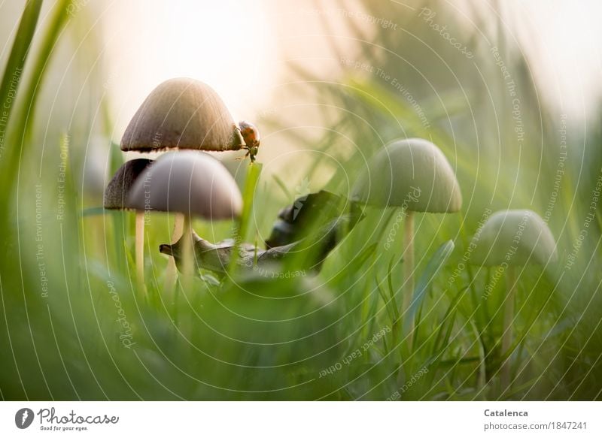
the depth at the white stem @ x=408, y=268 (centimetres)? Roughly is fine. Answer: Maybe 18 centimetres.
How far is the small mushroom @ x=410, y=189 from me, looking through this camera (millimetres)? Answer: 175 millimetres.
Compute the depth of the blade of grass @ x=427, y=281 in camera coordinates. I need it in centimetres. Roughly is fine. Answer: Roughly 18 centimetres.
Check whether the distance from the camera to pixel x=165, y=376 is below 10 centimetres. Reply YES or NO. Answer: NO
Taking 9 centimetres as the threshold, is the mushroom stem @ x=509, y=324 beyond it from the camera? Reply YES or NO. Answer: YES
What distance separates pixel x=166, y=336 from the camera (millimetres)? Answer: It's about 179 millimetres away.
